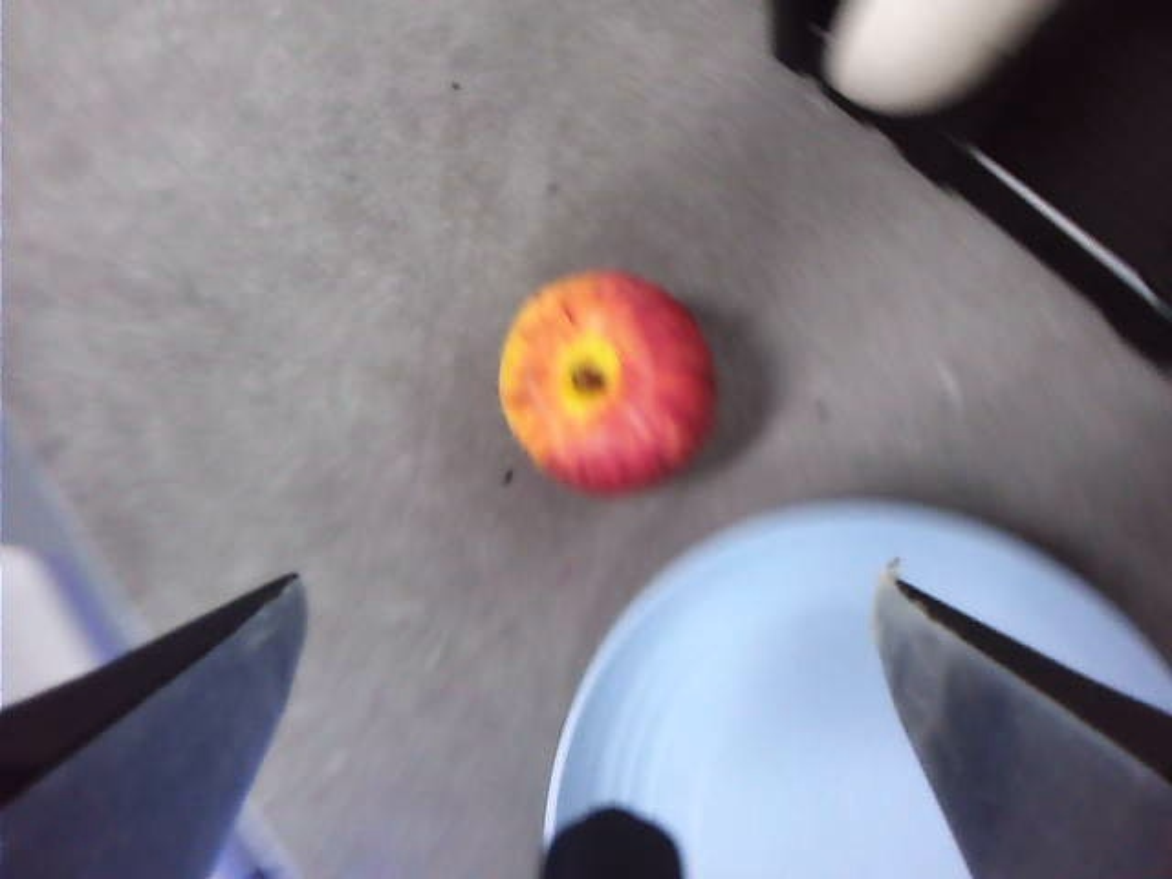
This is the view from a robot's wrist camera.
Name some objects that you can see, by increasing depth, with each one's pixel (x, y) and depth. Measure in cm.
1. red apple: [607, 381], 25.4 cm
2. white rounded object: [894, 57], 25.7 cm
3. black object: [1066, 147], 28.1 cm
4. light blue plate: [740, 705], 28.1 cm

